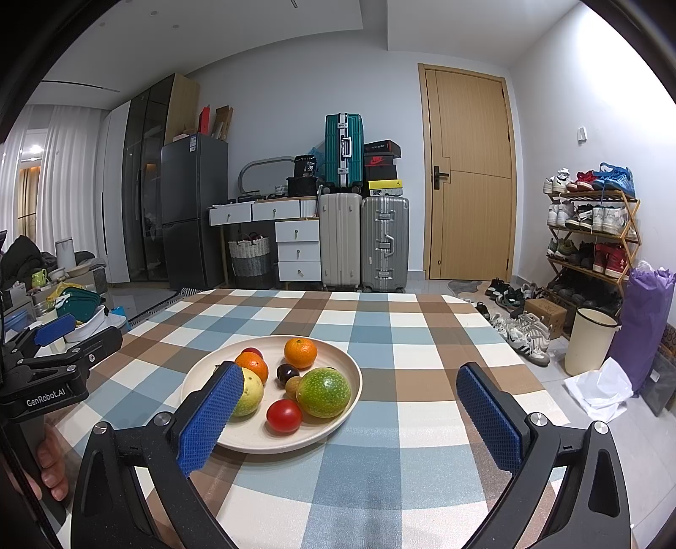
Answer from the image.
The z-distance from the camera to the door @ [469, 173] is 2.309 metres.
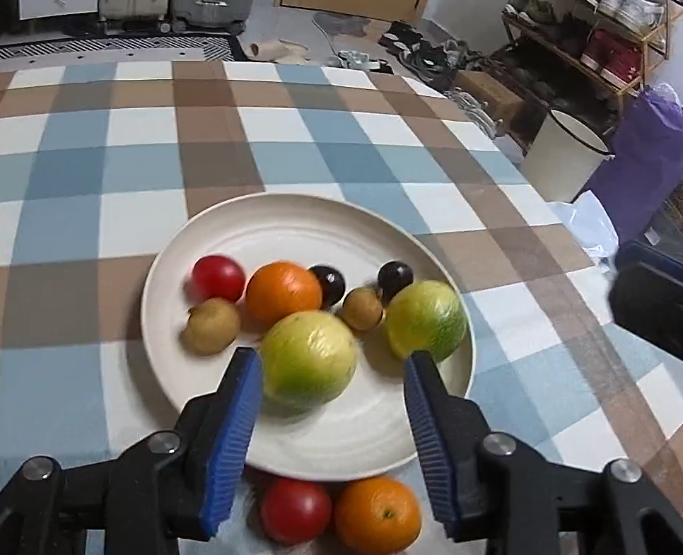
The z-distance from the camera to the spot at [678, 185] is 1.408 metres.
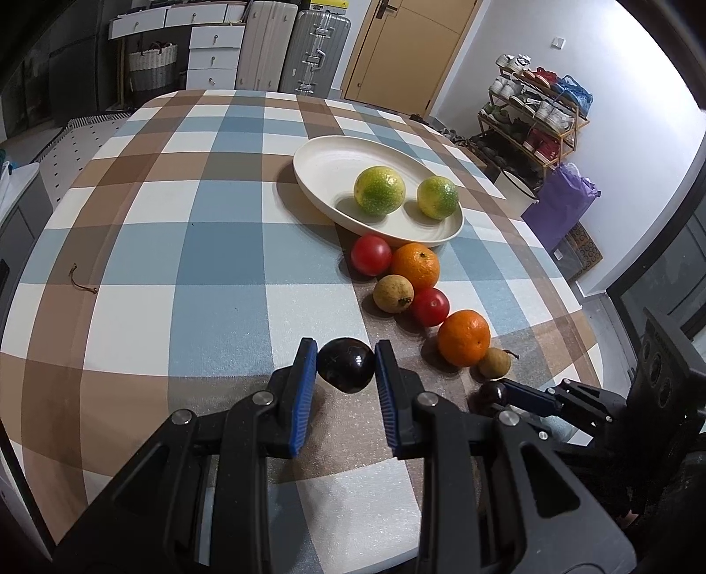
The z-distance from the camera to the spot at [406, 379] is 0.092 metres.
